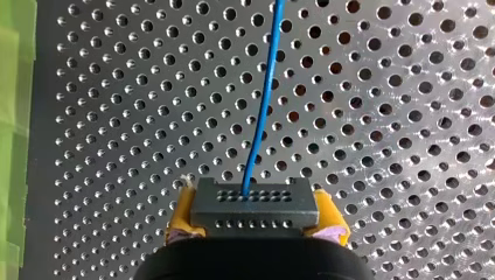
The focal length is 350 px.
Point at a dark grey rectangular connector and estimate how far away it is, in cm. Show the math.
Location: (272, 212)
Edges: (192, 207), (316, 207)
Apparent size = 316 - 192 = 124 px
Real size ≈ 4.0 cm
Distance = focal length * real size / apparent size = 350 * 4.0 / 124 = 11.3 cm
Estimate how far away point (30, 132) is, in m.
0.31
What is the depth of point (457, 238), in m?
0.27
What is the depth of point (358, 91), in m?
0.25
